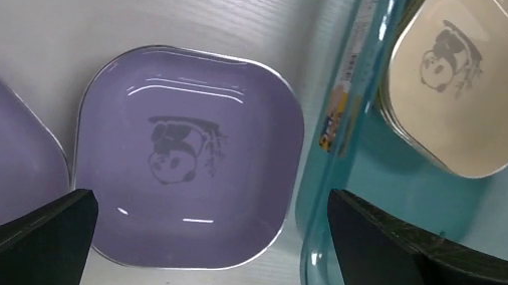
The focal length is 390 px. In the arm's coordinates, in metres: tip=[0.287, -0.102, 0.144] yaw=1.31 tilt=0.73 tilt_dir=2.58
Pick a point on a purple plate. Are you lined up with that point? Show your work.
Purple plate: at (188, 170)
Going straight down, the gripper lands at: (169, 142)
Error right in the picture ≈ 0.013 m
Error up in the picture ≈ -0.021 m
Picture right, in the arm's axes = (cos(yaw), sin(yaw)) = (cos(1.31), sin(1.31)) = (0.258, 0.966)
Picture up, in the arm's axes = (-sin(yaw), cos(yaw)) = (-0.966, 0.258)
Move = error right · picture right + error up · picture up = 0.013 · (0.258, 0.966) + (-0.021) · (-0.966, 0.258) = (0.024, 0.007) m
Target = tip + move = (0.287, -0.102) + (0.024, 0.007) = (0.311, -0.095) m
Length of the move = √(0.024² + 0.007²) = 0.025 m
Lined up (within 0.02 m)? 0.025 ≥ 0.02, so no
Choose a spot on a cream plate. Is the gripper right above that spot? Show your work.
Cream plate: at (469, 59)
Going straight down, the gripper lands at: (169, 142)
Error right in the picture ≈ 0.234 m
Error up in the picture ≈ 0.056 m
Picture right, in the arm's axes = (cos(yaw), sin(yaw)) = (cos(1.31), sin(1.31)) = (0.258, 0.966)
Picture up, in the arm's axes = (-sin(yaw), cos(yaw)) = (-0.966, 0.258)
Move = error right · picture right + error up · picture up = 0.234 · (0.258, 0.966) + 0.056 · (-0.966, 0.258) = (0.006, 0.240) m
Target = tip + move = (0.287, -0.102) + (0.006, 0.240) = (0.293, 0.138) m
Length of the move = √(0.006² + 0.240²) = 0.240 m
Lined up (within 0.02 m)? 0.240 ≥ 0.02, so no
